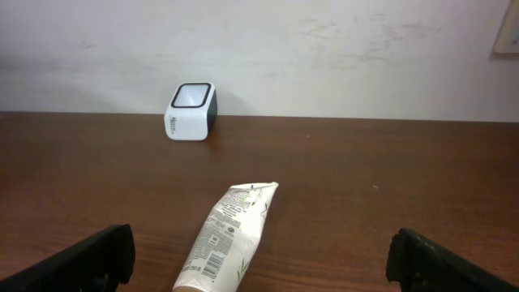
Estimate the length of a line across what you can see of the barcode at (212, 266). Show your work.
Actual size ≈ 1.9 cm
Endpoints: (208, 276), (217, 257)
Apparent size = sqrt((217 - 208)^2 + (276 - 257)^2) = 21 px
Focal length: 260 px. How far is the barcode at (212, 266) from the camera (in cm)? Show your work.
Depth = focal length * actual size / apparent size = 260 * 1.9 / 21 = 23.5 cm
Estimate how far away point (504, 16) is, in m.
0.46
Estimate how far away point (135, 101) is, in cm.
68.8
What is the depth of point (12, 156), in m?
0.53
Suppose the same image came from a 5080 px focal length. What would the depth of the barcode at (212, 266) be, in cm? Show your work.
Depth = focal length * actual size / apparent size = 5080 * 1.9 / 21 = 459.6 cm
